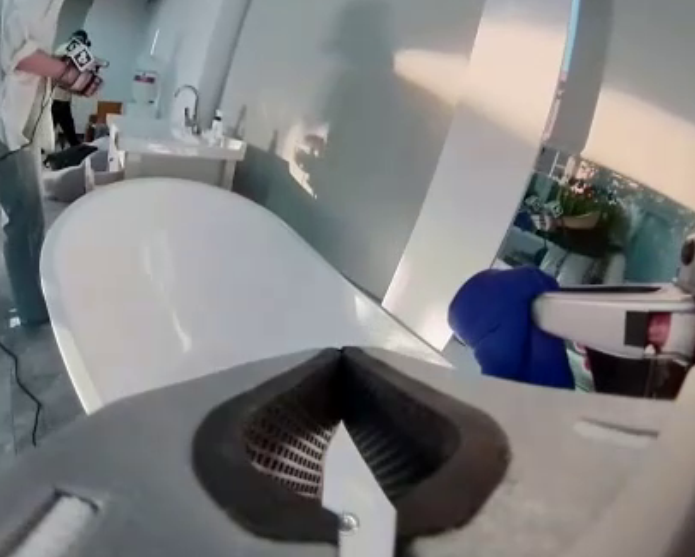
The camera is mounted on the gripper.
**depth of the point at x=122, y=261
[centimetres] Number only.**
59.9

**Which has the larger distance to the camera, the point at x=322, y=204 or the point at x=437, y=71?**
point at x=322, y=204

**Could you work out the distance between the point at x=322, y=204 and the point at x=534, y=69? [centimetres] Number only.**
81.9

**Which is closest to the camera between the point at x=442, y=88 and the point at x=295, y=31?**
point at x=442, y=88

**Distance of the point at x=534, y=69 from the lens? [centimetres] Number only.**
36.6

